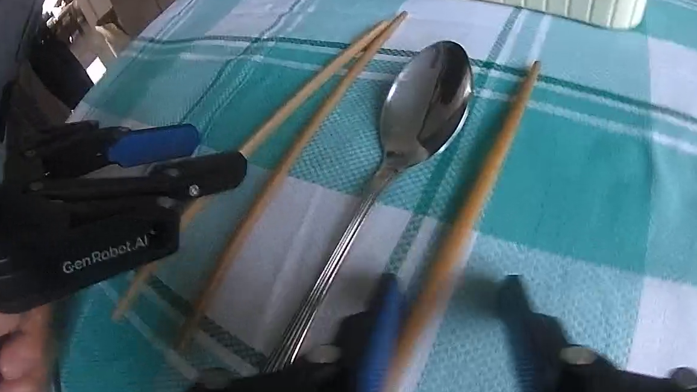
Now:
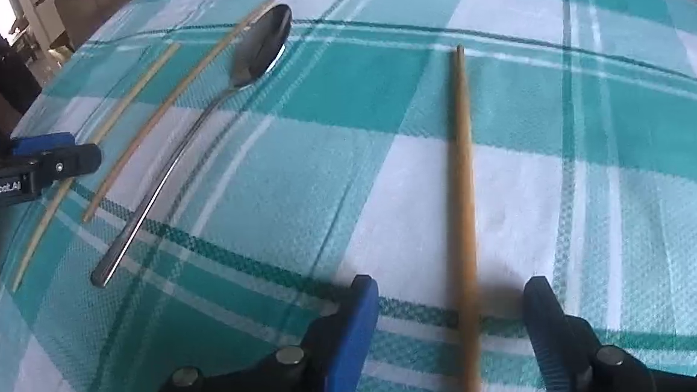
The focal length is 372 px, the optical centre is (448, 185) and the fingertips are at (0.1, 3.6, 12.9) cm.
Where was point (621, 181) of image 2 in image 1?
out of view
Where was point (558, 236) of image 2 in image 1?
out of view
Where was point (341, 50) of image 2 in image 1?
[540, 124]
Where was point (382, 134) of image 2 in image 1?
[628, 274]
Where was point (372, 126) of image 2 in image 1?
[615, 262]
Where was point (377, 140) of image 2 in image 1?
[624, 285]
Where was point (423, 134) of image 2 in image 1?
[671, 277]
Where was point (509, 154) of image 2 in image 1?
out of view
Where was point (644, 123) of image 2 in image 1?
out of view
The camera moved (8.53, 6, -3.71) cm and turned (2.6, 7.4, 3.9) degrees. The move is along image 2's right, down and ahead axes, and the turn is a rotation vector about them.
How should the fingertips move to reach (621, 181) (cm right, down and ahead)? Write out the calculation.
In image 1: out of view, so can't triangulate
Depth ~ 15.4 cm
Right of the camera ~ 7.8 cm
Down from the camera ~ -0.2 cm
Offset = (right, down, depth) - fingertips = (7.8, -0.2, 15.4) - (0.1, 3.6, 12.9) = (7.7, -3.8, 2.5) cm
Between the fingers? no
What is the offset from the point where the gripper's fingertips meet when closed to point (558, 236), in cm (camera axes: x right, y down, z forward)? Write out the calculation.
In image 1: out of view, so can't triangulate
Depth ~ 13.9 cm
Right of the camera ~ 4.3 cm
Down from the camera ~ 1.9 cm
Offset = (right, down, depth) - fingertips = (4.3, 1.9, 13.9) - (0.1, 3.6, 12.9) = (4.2, -1.7, 1.0) cm
Between the fingers? maybe
